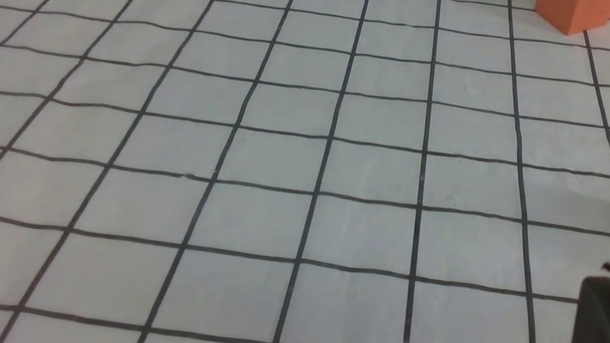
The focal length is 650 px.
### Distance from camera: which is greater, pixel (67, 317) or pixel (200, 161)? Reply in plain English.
My answer is pixel (200, 161).

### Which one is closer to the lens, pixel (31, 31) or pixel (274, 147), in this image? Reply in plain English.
Pixel (274, 147), by the look of it.

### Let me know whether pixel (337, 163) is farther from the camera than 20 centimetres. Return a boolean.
True

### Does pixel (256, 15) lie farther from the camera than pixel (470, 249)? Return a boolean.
True

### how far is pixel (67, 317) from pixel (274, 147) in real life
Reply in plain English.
Close to 12.1 centimetres.

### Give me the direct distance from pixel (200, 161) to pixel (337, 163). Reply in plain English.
Estimated: 6.5 centimetres.

